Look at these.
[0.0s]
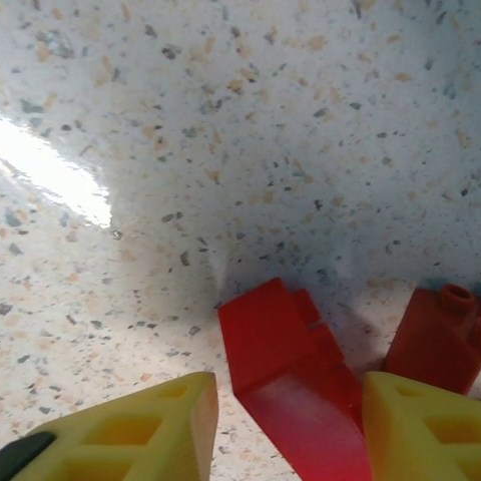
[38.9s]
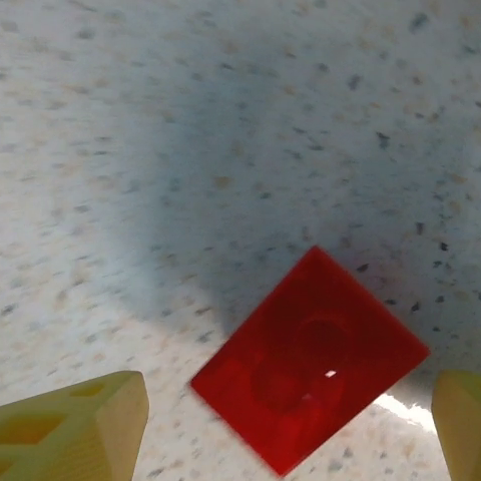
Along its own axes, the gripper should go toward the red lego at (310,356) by 0.2 inches to the right and 0.5 inches up.
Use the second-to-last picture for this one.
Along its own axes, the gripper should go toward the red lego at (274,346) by 0.1 inches to the left and 0.6 inches up.
